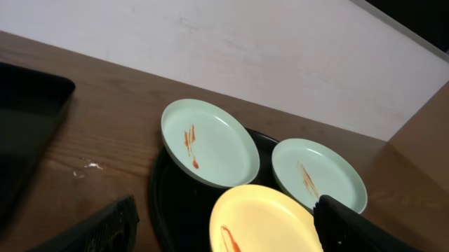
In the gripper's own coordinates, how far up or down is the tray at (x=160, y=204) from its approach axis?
12.9 cm down
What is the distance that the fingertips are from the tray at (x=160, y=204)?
19.9 cm
